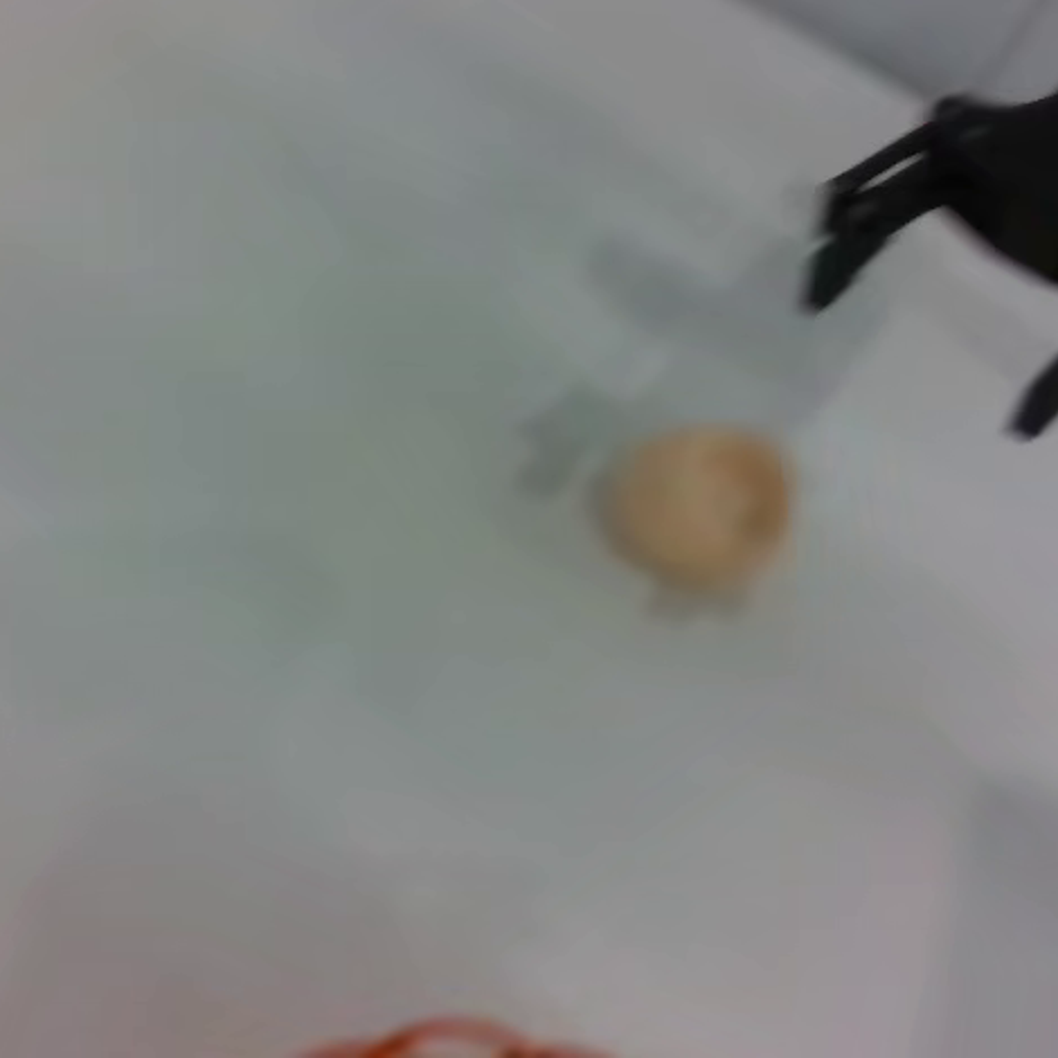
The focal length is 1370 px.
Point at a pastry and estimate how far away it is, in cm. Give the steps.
Pixel: (696, 503)
Edge pixels: (596, 500), (789, 519)
Span in pixels = sqrt((789 - 596)**2 + (519 - 500)**2) = 194 px
Physical span ~ 6.7 cm
Depth = focal length * physical span / span in pixels = 1370 * 6.7 / 194 = 47.3 cm
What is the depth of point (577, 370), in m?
0.550
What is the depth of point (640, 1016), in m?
0.371
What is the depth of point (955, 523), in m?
0.566
